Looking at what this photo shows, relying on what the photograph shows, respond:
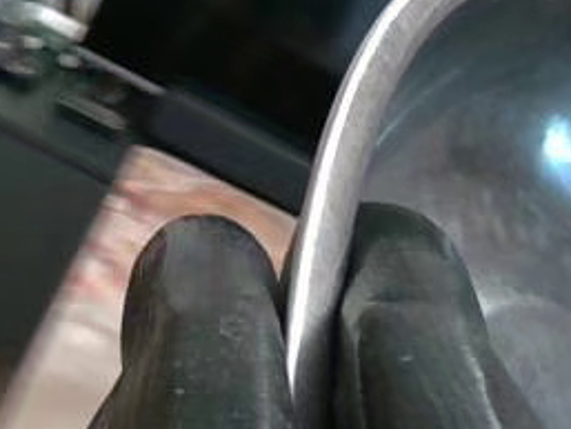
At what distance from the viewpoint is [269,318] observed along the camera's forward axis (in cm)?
7.6

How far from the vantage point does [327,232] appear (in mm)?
88

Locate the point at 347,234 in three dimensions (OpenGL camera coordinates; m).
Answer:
(0.006, -0.002, -0.091)

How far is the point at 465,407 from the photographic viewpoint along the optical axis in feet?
0.216

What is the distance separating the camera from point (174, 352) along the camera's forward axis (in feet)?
0.224

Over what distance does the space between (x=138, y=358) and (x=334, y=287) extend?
0.023 m

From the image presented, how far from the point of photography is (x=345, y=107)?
3.83 inches

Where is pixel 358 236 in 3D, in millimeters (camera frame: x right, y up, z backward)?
(7, -2, -92)

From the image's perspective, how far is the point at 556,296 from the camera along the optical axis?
0.625 feet

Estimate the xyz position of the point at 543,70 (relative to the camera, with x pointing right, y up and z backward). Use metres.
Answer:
(0.049, 0.028, -0.175)

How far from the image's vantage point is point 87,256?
55.4 cm

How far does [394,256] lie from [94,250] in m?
0.500

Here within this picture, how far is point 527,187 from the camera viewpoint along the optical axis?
0.185 metres

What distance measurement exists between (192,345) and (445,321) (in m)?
0.022

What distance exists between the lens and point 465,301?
8.2 centimetres
